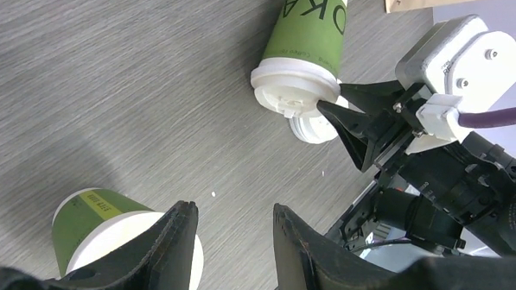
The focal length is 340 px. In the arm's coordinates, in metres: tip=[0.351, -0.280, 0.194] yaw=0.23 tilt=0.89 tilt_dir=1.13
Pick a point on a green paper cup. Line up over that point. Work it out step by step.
Green paper cup: pixel (96, 221)
Where the gripper would land: (105, 150)
Offset right in the image ~ -0.034 m
Offset up in the image ~ -0.027 m
Image right, in the arm's axes = (cos(yaw), sin(yaw)) = (cos(0.23), sin(0.23)) = (0.974, 0.228)
Image up, in the arm's axes = (-sin(yaw), cos(yaw)) = (-0.228, 0.974)
Move = offset right * image right + offset up * image up = -0.034 * (0.974, 0.228) + (-0.027) * (-0.228, 0.974) = (-0.027, -0.034) m
New position = tip + move = (0.351, -0.280) + (-0.027, -0.034) = (0.324, -0.314) m
Length of the move = sqrt((-0.027)**2 + (-0.034)**2) = 0.043 m
Lined up before moving (within 0.02 m)? 0.043 >= 0.02, so no
